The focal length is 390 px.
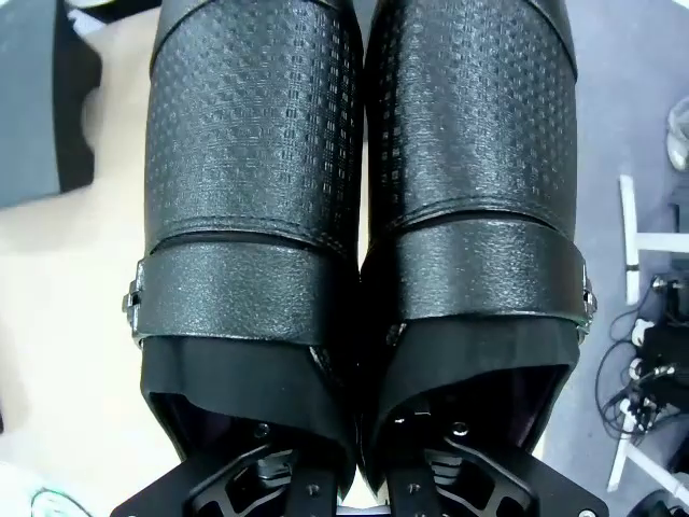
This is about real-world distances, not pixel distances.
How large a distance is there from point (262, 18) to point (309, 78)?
2.2 centimetres

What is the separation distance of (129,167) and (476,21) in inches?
15.38

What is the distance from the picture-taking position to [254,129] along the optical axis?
0.296 feet

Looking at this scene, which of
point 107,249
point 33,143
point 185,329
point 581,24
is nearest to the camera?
point 185,329

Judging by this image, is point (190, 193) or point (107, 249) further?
point (107, 249)

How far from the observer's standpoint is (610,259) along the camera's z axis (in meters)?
1.25

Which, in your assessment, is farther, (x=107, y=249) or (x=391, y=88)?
(x=107, y=249)

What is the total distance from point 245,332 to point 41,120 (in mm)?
383

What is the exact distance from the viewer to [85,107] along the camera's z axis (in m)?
0.36

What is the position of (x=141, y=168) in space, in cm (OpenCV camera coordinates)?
(-21.8, -10.5, 36.8)

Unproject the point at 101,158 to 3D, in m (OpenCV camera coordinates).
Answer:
(-0.275, -0.122, 0.367)

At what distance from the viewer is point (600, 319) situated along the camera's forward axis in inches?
49.86

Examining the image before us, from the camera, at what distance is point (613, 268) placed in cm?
124.9

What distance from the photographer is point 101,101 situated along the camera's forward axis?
0.36 m

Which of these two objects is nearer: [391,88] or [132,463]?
[391,88]

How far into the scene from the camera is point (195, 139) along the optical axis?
0.09 meters

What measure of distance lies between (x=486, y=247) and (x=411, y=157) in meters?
0.03

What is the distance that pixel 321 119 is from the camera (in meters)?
0.10

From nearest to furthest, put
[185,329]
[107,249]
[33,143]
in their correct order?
1. [185,329]
2. [33,143]
3. [107,249]

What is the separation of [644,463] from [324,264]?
1753 mm

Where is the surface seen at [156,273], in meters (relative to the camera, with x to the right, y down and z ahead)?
(-0.048, 0.002, 0.092)

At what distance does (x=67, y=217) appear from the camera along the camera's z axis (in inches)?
14.66

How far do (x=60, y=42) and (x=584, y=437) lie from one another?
1900mm
